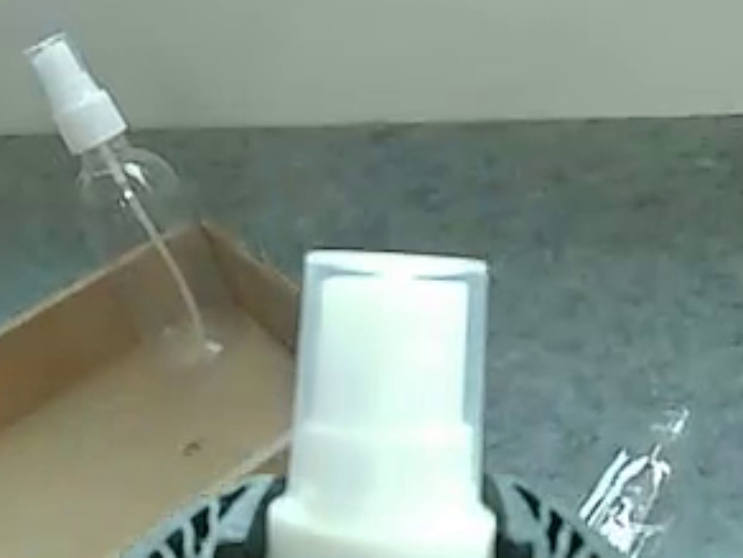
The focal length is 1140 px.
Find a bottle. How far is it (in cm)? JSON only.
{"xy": [131, 189], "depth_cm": 43.0}
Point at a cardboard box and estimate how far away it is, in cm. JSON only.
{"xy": [39, 449], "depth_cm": 46.3}
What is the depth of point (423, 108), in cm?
58.4
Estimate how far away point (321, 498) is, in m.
0.119
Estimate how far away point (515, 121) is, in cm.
56.5
